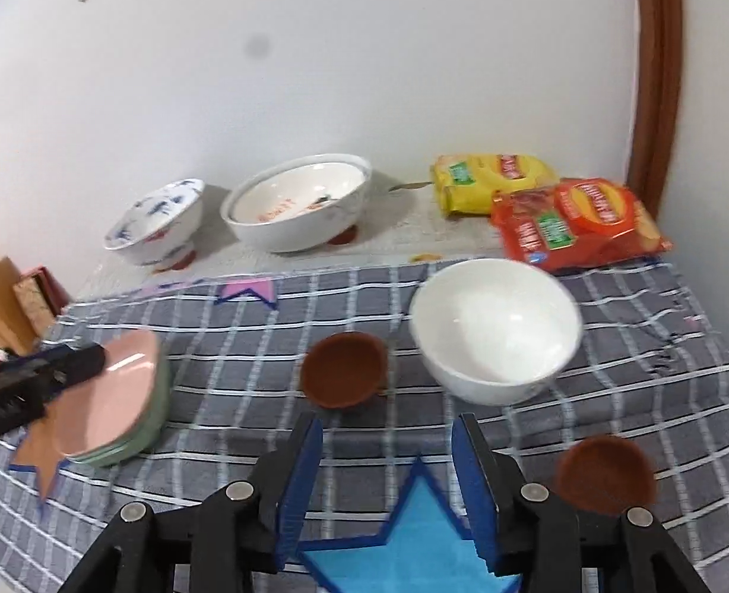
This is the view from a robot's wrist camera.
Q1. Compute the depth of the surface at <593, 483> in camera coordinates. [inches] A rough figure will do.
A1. About 7 in.

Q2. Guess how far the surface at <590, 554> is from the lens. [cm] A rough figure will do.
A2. The surface at <590, 554> sits about 5 cm away.

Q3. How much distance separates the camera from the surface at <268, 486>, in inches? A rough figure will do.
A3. Roughly 3 in.

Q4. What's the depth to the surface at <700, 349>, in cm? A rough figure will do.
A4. About 22 cm from the camera.

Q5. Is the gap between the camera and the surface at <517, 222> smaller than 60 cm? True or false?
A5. True.

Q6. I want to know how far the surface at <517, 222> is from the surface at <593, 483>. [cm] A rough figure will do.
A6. ~25 cm

